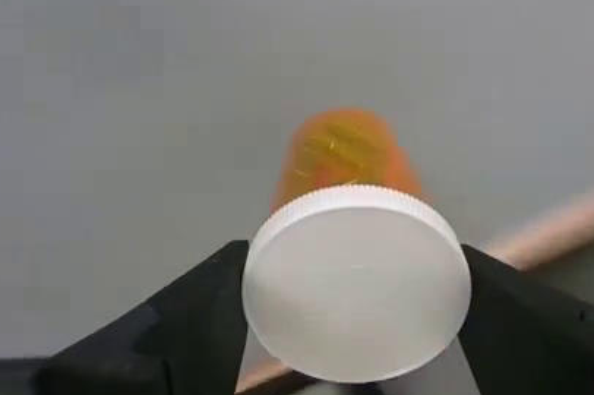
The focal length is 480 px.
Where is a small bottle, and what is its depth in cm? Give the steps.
Pixel: (357, 275)
Endpoints: (246, 317), (426, 205)
Apparent span = sqrt((426 - 246)^2 + (317 - 205)^2) = 212 px
True span ≈ 4.1 cm
Depth = focal length * true span / apparent span = 480 * 4.1 / 212 = 9.3 cm
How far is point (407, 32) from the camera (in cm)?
18.0
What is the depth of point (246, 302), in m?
0.092
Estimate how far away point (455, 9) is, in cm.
18.0
